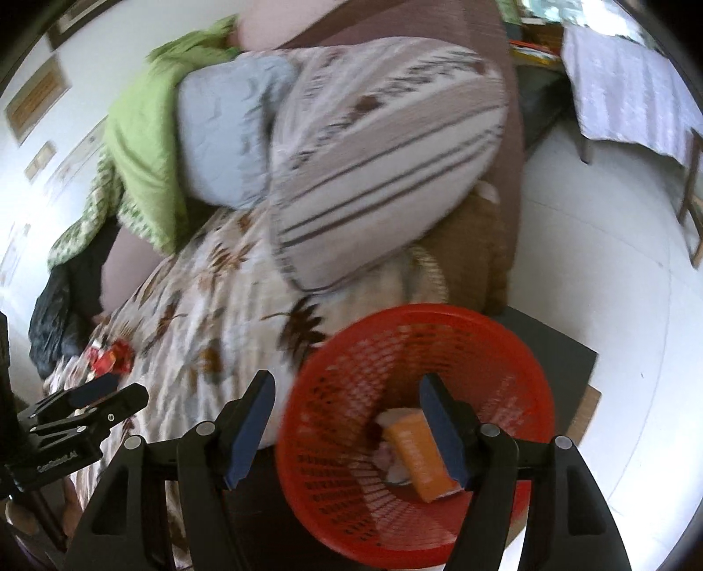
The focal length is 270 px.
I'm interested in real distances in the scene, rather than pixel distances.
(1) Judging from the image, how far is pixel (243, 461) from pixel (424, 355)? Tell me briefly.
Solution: Around 8.3 inches, point to point.
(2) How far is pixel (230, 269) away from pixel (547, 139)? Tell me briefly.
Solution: ~69.4 inches
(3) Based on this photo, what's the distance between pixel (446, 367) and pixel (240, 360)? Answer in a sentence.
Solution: I'd say 8.7 inches.
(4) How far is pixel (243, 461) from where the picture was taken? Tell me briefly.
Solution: About 3.0 inches from the camera.
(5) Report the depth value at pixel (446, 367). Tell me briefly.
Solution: Somewhere near 9.7 inches.
